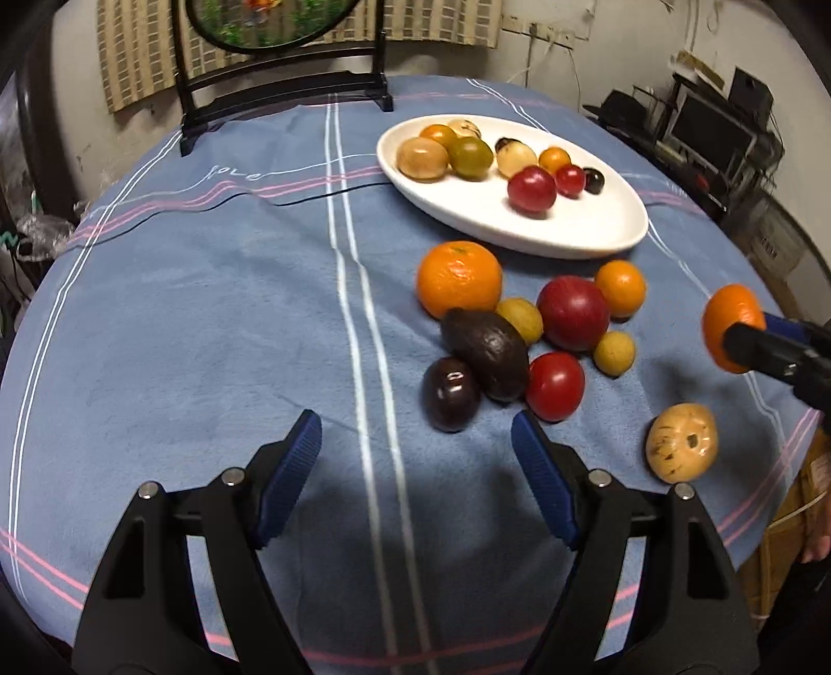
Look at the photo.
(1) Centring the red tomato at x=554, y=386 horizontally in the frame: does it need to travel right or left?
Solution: left
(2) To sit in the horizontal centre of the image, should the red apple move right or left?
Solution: left
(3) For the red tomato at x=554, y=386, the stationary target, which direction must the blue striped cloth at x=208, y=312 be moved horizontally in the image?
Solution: right
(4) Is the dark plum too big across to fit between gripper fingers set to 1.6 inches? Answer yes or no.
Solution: no
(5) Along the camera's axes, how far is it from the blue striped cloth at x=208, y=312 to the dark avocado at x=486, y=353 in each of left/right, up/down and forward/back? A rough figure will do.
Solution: right: 6 inches, then down: 1 inch, then back: 2 inches
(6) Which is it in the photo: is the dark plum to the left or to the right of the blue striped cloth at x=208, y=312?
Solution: right
